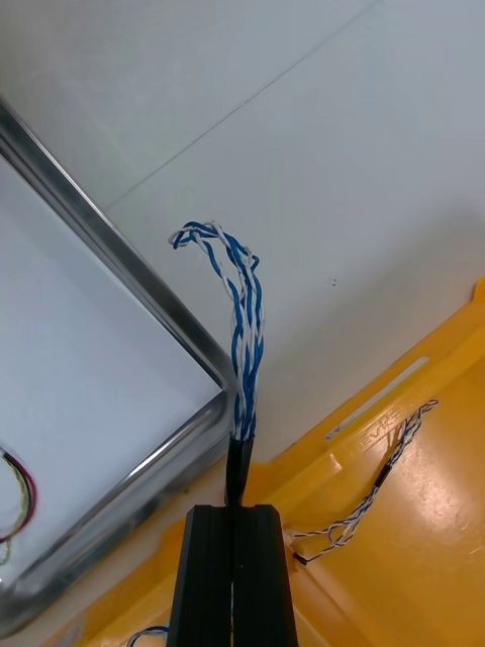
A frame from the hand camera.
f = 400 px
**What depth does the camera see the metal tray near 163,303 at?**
It's roughly 0.253 m from the lens.

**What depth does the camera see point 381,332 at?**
It's roughly 0.305 m from the lens.

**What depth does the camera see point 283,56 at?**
It's roughly 0.274 m from the lens.

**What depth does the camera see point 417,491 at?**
It's roughly 0.321 m from the lens.

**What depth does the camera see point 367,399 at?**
It's roughly 0.281 m from the lens.

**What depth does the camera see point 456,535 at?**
It's roughly 0.330 m from the lens.

